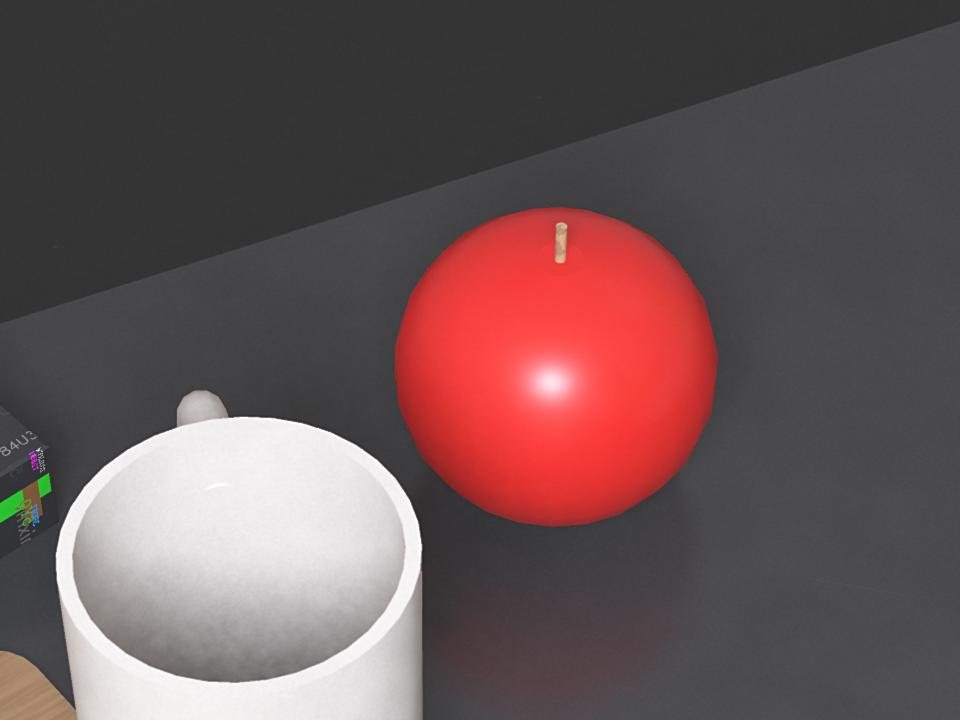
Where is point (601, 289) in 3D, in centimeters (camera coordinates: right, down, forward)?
(2.7, -1.6, 65.7)

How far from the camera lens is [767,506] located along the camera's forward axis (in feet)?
2.308

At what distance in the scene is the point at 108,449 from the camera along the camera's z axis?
71.4 centimetres

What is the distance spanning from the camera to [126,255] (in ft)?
5.913

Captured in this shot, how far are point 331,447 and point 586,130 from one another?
52.17 inches

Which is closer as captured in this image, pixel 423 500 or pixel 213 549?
pixel 213 549

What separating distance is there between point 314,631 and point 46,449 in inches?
3.68

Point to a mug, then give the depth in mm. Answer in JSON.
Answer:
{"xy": [242, 578], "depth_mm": 612}

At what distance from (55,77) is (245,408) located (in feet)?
4.036

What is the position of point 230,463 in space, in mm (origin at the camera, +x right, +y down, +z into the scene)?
(-50, 21, 586)

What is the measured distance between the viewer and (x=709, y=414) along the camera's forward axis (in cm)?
68.1

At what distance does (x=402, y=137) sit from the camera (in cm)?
188.1

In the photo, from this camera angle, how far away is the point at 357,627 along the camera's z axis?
2.007 ft

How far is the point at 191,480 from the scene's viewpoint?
1.925 ft

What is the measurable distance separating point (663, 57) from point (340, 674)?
1.431 metres

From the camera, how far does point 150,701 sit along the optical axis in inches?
21.25

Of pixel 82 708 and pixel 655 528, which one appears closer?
pixel 82 708

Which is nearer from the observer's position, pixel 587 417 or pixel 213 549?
pixel 213 549
